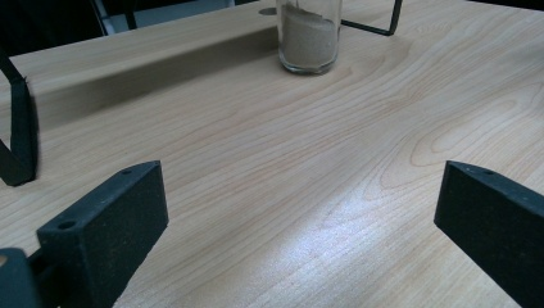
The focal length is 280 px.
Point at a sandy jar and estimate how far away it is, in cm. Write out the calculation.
Position in the image: (309, 39)
Opposite edges: (279, 37), (338, 37)
Size in the image = 338 - 279 = 59 px
Real size ≈ 5.0 cm
Distance from the camera = focal length × real size / size in the image = 280 × 5.0 / 59 = 23.7 cm
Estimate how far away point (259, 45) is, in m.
0.309
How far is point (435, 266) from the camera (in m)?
0.111
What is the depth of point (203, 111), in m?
0.211
